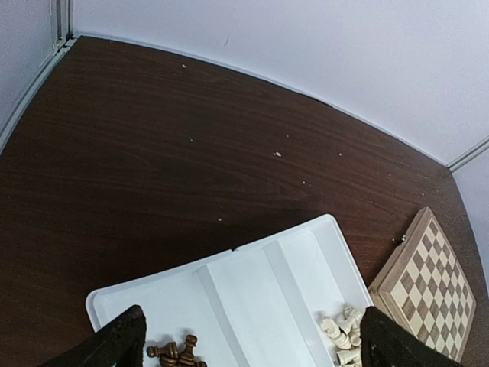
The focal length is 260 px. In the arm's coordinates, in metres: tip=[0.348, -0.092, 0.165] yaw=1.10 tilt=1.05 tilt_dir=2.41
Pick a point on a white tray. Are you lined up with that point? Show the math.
White tray: pixel (254, 302)
Spot straight below the gripper: (187, 328)
Gap right in the image ≈ 0.068 m
Gap up in the image ≈ 0.031 m
Image right, in the arm's axes = (cos(yaw), sin(yaw)) = (cos(1.10), sin(1.10)) = (0.454, 0.891)
Image up, in the arm's axes = (-sin(yaw), cos(yaw)) = (-0.891, 0.454)
Move = gap right × image right + gap up × image up = 0.068 × (0.454, 0.891) + 0.031 × (-0.891, 0.454) = (0.003, 0.075) m
New position = tip + move = (0.348, -0.092) + (0.003, 0.075) = (0.351, -0.017) m
Length of the move = √(0.003² + 0.075²) = 0.075 m
Lined up (within 0.02 m)? 0.075 ≥ 0.02, so no
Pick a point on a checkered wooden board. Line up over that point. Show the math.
Checkered wooden board: pixel (422, 288)
Spot straight below the gripper: (187, 328)
Gap right in the image ≈ 0.362 m
Gap up in the image ≈ 0.042 m
Image right, in the arm's axes = (cos(yaw), sin(yaw)) = (cos(1.10), sin(1.10)) = (0.454, 0.891)
Image up, in the arm's axes = (-sin(yaw), cos(yaw)) = (-0.891, 0.454)
Move = gap right × image right + gap up × image up = 0.362 × (0.454, 0.891) + 0.042 × (-0.891, 0.454) = (0.127, 0.342) m
New position = tip + move = (0.348, -0.092) + (0.127, 0.342) = (0.475, 0.250) m
Length of the move = √(0.127² + 0.342²) = 0.365 m
Lined up before moving (within 0.02 m)? 0.365 ≥ 0.02, so no
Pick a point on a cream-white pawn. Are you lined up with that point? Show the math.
Cream-white pawn: pixel (330, 326)
Spot straight below the gripper: (187, 328)
Gap right in the image ≈ 0.159 m
Gap up in the image ≈ 0.002 m
Image right, in the arm's axes = (cos(yaw), sin(yaw)) = (cos(1.10), sin(1.10)) = (0.454, 0.891)
Image up, in the arm's axes = (-sin(yaw), cos(yaw)) = (-0.891, 0.454)
Move = gap right × image right + gap up × image up = 0.159 × (0.454, 0.891) + 0.002 × (-0.891, 0.454) = (0.070, 0.143) m
New position = tip + move = (0.348, -0.092) + (0.070, 0.143) = (0.418, 0.051) m
Length of the move = √(0.070² + 0.143²) = 0.159 m
Lined up (within 0.02 m)? 0.159 ≥ 0.02, so no
